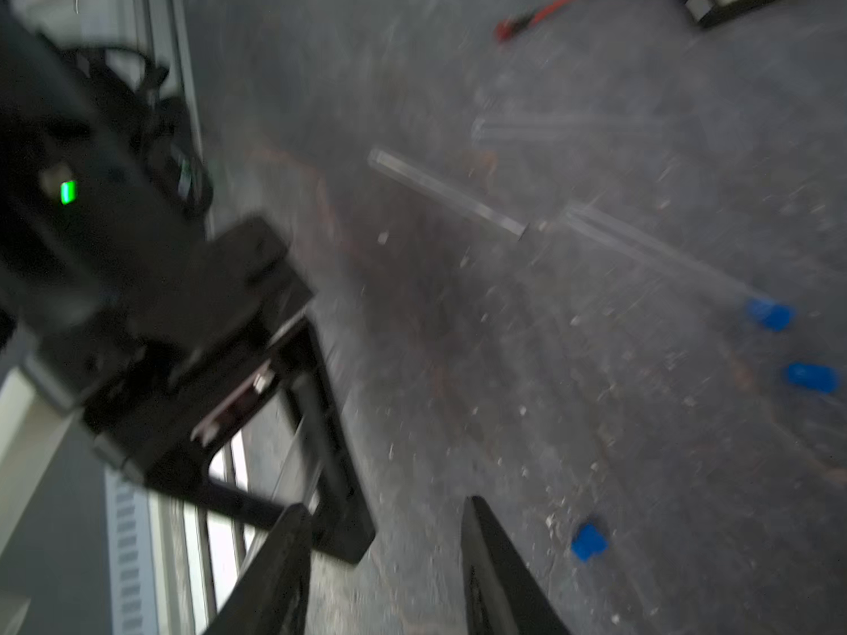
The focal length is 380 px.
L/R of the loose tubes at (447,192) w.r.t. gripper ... Right
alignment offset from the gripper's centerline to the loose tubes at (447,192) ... Right: 2.2 inches and up: 1.2 inches
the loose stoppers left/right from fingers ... Right: 10.8 inches
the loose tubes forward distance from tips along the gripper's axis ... 11.1 inches
